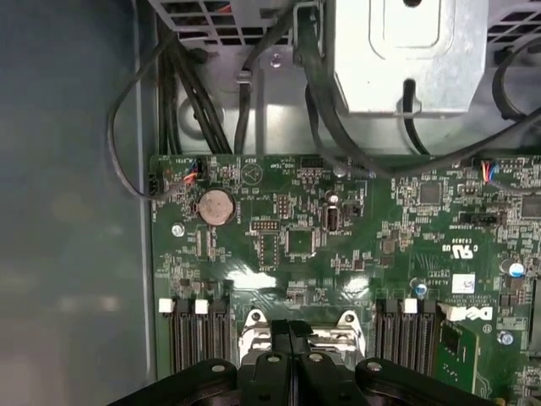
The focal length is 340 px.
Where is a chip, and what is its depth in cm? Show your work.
Pixel: (530, 202)
Opposite edges: (531, 196), (531, 217)
Span in the image = 217 − 196 = 21 px
Physical span ≈ 1.2 cm
Distance = focal length × physical span / span in the image = 340 × 1.2 / 21 = 19.4 cm
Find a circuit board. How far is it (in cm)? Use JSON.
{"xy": [290, 237], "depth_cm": 19.7}
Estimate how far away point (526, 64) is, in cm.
19.6
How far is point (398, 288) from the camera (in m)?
0.198
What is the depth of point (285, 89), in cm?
20.2
